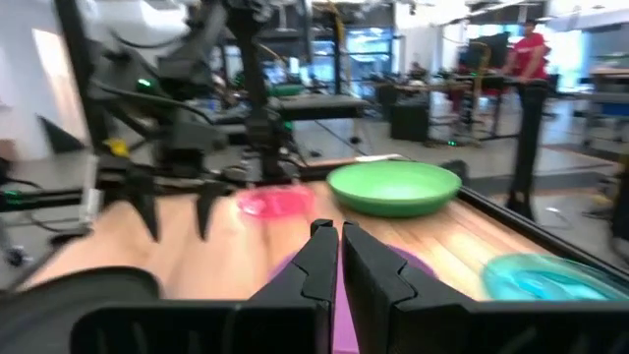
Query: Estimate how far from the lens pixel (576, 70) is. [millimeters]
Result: 4476 millimeters
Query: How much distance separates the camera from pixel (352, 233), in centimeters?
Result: 9.7 centimeters
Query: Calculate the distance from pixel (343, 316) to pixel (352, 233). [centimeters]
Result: 27.8 centimeters
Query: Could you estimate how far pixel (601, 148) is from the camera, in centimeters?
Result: 387.3 centimeters
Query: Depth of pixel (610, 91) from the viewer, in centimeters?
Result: 403.7 centimeters
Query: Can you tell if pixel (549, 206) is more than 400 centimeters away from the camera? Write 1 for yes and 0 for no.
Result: 0
